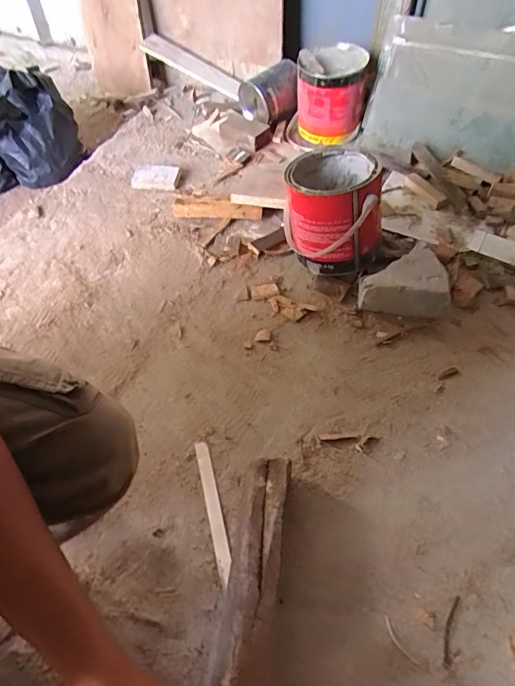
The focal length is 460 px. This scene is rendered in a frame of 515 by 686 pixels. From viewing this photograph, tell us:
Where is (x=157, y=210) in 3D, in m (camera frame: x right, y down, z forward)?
(-0.206, -0.273, 0.943)

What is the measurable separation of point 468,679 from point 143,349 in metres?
0.587

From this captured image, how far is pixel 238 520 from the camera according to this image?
57.7 cm

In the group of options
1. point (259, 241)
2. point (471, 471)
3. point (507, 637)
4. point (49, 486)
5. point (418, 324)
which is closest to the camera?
point (49, 486)

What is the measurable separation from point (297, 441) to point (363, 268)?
0.336 m

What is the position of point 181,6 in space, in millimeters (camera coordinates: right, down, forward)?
(-184, -818, 1114)

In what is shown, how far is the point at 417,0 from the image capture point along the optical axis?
95.9 cm

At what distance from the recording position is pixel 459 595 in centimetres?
52.0

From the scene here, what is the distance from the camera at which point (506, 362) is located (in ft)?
2.318

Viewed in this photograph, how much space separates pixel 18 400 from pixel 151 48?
1.123m

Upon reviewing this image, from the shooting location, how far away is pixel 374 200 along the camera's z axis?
68.1cm

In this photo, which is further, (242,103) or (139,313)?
(242,103)

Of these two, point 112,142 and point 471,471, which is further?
point 112,142

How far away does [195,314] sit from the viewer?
0.778 metres

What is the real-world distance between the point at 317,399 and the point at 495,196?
0.588 metres

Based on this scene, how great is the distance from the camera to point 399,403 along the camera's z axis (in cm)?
67.1

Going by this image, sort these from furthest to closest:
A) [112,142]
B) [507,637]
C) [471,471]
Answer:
[112,142]
[471,471]
[507,637]

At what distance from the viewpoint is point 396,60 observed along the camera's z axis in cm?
100.4

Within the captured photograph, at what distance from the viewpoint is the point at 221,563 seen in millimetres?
544

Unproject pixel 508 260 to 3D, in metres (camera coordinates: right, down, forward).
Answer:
(0.446, -0.147, 0.816)

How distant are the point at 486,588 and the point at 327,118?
0.933 metres

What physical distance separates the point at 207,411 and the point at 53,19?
4.861ft
